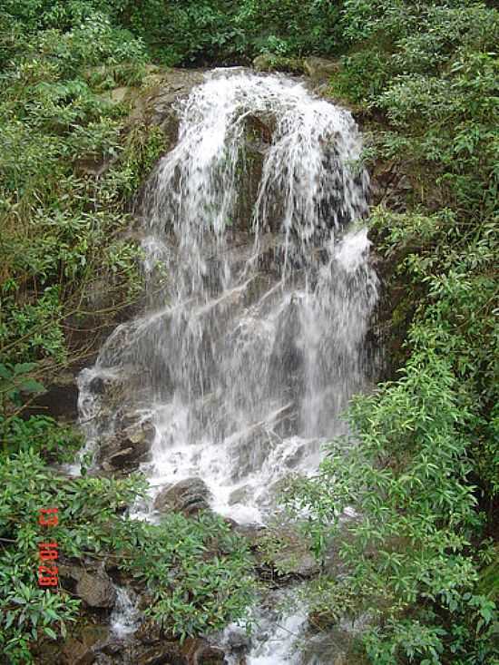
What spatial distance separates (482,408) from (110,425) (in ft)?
12.2

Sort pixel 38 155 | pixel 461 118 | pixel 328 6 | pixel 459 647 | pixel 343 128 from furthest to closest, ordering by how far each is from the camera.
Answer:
pixel 328 6 → pixel 343 128 → pixel 461 118 → pixel 38 155 → pixel 459 647

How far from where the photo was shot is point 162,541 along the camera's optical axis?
454 cm

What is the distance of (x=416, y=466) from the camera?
447 centimetres

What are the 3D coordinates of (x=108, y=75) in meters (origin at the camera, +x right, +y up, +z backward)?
(-1.75, 3.18, -8.64)

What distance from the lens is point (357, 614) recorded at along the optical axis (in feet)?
14.9

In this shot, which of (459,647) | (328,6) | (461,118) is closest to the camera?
(459,647)

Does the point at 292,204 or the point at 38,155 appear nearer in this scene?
the point at 38,155

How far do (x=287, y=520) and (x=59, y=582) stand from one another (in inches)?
71.6

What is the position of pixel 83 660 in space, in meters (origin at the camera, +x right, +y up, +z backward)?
(-1.10, -2.18, -4.64)

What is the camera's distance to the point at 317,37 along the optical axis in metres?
9.80

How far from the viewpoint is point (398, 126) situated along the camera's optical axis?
7367 millimetres

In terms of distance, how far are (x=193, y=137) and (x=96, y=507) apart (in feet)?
16.0

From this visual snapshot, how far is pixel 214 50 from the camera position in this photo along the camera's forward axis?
1061 cm

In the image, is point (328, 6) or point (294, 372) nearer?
point (294, 372)

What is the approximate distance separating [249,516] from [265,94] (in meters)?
5.03

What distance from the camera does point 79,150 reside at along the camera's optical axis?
6.56 metres

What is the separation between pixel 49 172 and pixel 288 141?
9.20 feet

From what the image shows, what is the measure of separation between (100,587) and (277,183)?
4604 millimetres

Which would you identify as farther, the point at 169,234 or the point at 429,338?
the point at 169,234

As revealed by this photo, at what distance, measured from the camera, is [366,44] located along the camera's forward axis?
9031 millimetres

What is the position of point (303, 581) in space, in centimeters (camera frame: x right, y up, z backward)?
(41, -191, -536)

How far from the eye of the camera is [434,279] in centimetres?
566
